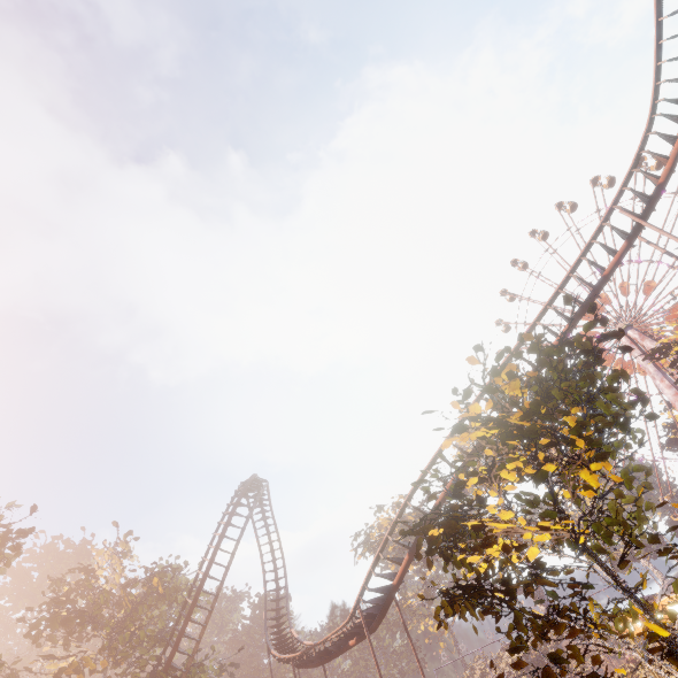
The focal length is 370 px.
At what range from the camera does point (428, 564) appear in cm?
548

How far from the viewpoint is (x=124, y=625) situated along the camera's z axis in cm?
2786

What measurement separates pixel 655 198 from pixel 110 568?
4667cm

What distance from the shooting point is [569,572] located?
569 centimetres

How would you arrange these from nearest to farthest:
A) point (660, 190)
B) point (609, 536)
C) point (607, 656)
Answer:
point (609, 536) < point (660, 190) < point (607, 656)

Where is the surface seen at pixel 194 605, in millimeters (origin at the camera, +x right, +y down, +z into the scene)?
(-10033, 18517, 25648)

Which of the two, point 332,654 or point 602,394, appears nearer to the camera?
point 602,394

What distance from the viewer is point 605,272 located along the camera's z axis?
17.0 meters

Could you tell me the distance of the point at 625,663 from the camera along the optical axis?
37256 mm

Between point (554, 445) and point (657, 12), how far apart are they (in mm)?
21171

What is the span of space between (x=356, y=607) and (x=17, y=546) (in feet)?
54.0

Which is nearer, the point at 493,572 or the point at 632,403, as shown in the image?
the point at 632,403

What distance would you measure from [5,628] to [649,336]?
100700 mm

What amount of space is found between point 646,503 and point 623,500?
0.45 m

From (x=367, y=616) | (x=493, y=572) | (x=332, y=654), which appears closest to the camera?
(x=493, y=572)

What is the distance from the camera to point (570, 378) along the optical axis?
17.5 feet

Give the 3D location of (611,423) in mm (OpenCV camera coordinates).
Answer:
(3043, 940, 4109)

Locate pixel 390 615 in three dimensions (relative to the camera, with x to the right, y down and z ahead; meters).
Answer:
(10.81, 58.21, 77.74)

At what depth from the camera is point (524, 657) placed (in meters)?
45.6

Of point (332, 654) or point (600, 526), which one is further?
point (332, 654)

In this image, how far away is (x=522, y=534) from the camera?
4.60 metres

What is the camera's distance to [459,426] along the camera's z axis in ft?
15.7

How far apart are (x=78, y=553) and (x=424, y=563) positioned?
60.8 meters
